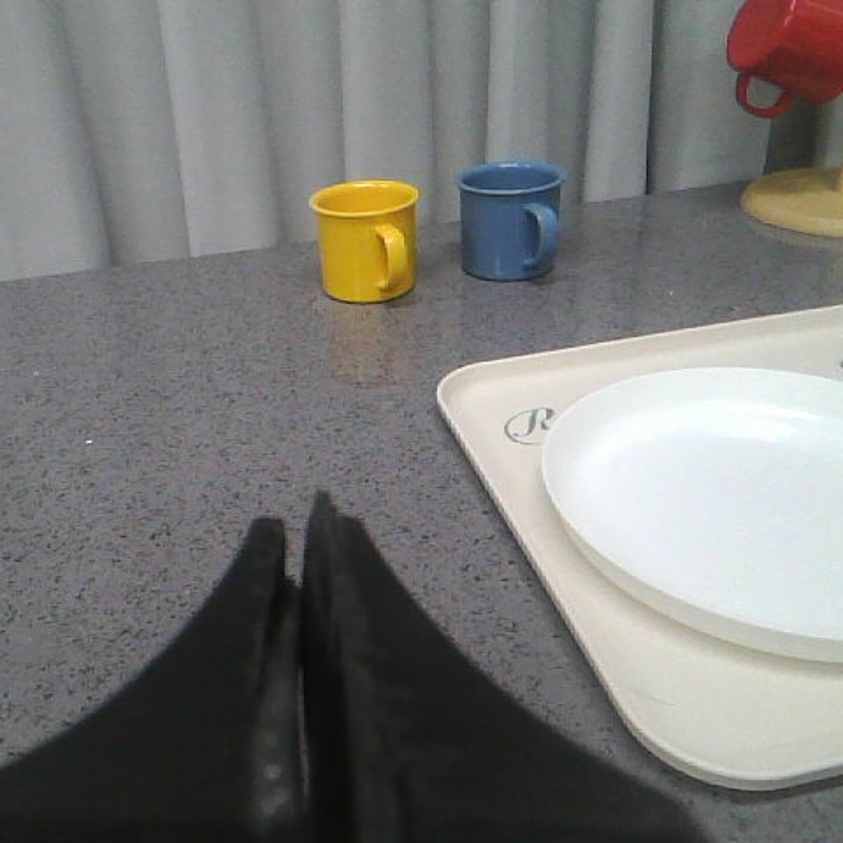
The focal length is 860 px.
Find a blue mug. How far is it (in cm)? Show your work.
Location: (510, 197)
Edges: (461, 220), (557, 220)
Size in the image = 557 - 461 = 96 px
Real size ~ 7.1 cm
Depth = focal length * real size / size in the image = 860 * 7.1 / 96 = 63.6 cm
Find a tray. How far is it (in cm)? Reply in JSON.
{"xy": [743, 719], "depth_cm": 27.9}
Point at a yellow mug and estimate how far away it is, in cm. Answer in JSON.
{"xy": [366, 218], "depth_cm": 57.2}
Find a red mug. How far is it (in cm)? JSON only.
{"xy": [803, 44], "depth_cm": 58.0}
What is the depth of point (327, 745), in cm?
8.7
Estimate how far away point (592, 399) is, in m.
0.424
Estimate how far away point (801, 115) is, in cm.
77.3
